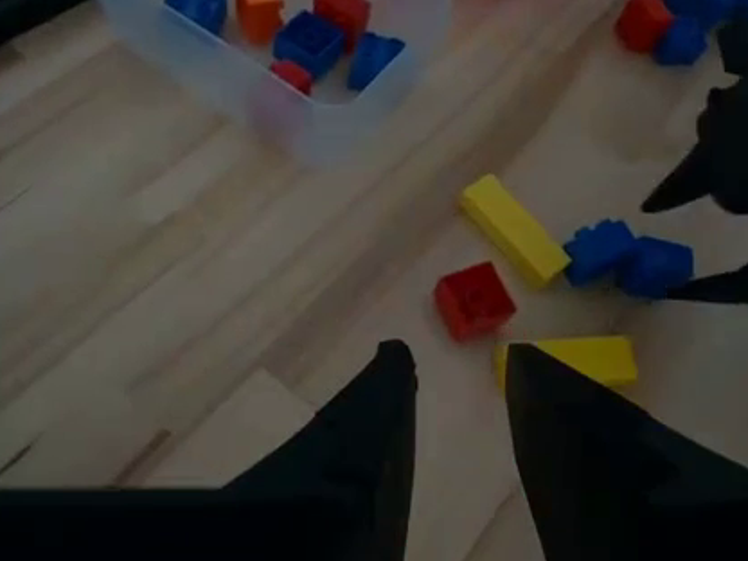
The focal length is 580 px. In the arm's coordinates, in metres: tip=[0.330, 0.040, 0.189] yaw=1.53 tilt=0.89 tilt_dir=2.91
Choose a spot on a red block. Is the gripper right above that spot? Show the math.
Red block: pixel (473, 302)
Going straight down, the gripper lands at: (341, 508)
Gap right in the picture ≈ 0.060 m
Gap up in the picture ≈ 0.099 m
Picture right, in the arm's axes = (cos(yaw), sin(yaw)) = (cos(1.53), sin(1.53)) = (0.041, 0.999)
Picture up, in the arm's axes = (-sin(yaw), cos(yaw)) = (-0.999, 0.041)
Move = gap right × picture right + gap up × picture up = 0.060 × (0.041, 0.999) + 0.099 × (-0.999, 0.041) = (-0.096, 0.064) m
New position = tip + move = (0.330, 0.040) + (-0.096, 0.064) = (0.234, 0.104) m
Distance to move = √((-0.096)² + 0.064²) = 0.115 m
Lined up (within 0.02 m)? 0.115 ≥ 0.02, so no
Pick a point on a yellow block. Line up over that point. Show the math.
Yellow block: pixel (502, 218)
Going straight down, the gripper lands at: (341, 508)
Gap right in the picture ≈ 0.083 m
Gap up in the picture ≈ 0.159 m
Picture right, in the arm's axes = (cos(yaw), sin(yaw)) = (cos(1.53), sin(1.53)) = (0.041, 0.999)
Picture up, in the arm's axes = (-sin(yaw), cos(yaw)) = (-0.999, 0.041)
Move = gap right × picture right + gap up × picture up = 0.083 × (0.041, 0.999) + 0.159 × (-0.999, 0.041) = (-0.155, 0.089) m
New position = tip + move = (0.330, 0.040) + (-0.155, 0.089) = (0.175, 0.129) m
Distance to move = √((-0.155)² + 0.089²) = 0.179 m
Lined up before the move (within 0.02 m)? 0.179 ≥ 0.02, so no
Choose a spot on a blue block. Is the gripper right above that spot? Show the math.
Blue block: pixel (310, 38)
Going straight down, the gripper lands at: (341, 508)
Gap right in the picture ≈ -0.040 m
Gap up in the picture ≈ 0.269 m
Picture right, in the arm's axes = (cos(yaw), sin(yaw)) = (cos(1.53), sin(1.53)) = (0.041, 0.999)
Picture up, in the arm's axes = (-sin(yaw), cos(yaw)) = (-0.999, 0.041)
Move = gap right × picture right + gap up × picture up = -0.040 × (0.041, 0.999) + 0.269 × (-0.999, 0.041) = (-0.270, -0.029) m
New position = tip + move = (0.330, 0.040) + (-0.270, -0.029) = (0.060, 0.011) m
Distance to move = √((-0.270)² + (-0.029)²) = 0.272 m
Lined up (within 0.02 m)? 0.272 ≥ 0.02, so no
